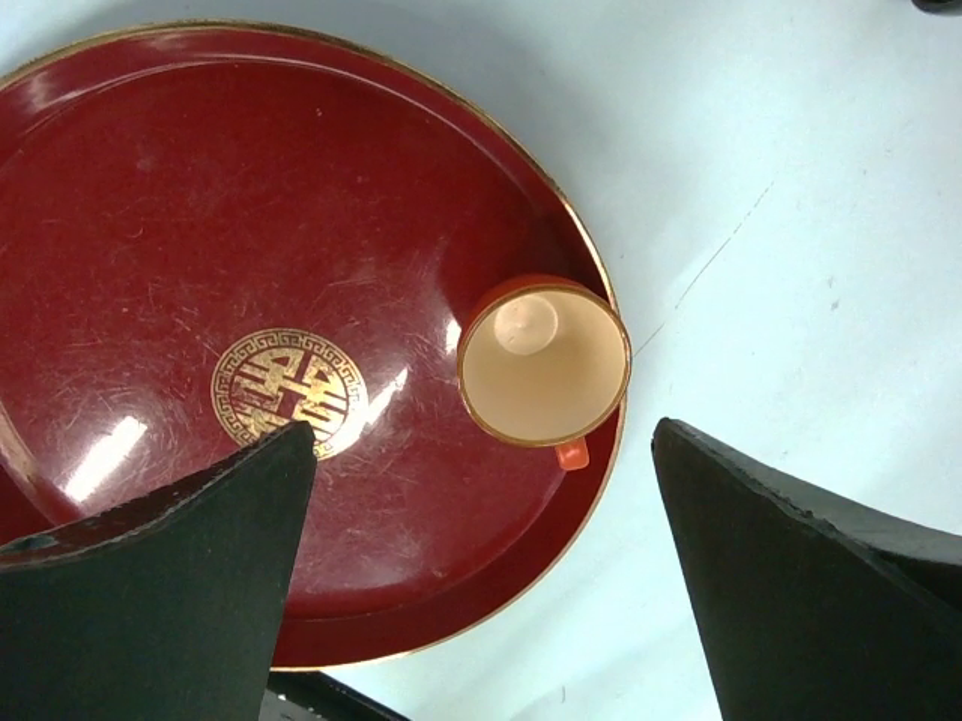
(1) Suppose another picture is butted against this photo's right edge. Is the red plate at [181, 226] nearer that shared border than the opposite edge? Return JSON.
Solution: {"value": "no"}
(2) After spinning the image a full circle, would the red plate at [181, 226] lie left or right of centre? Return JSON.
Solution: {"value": "left"}
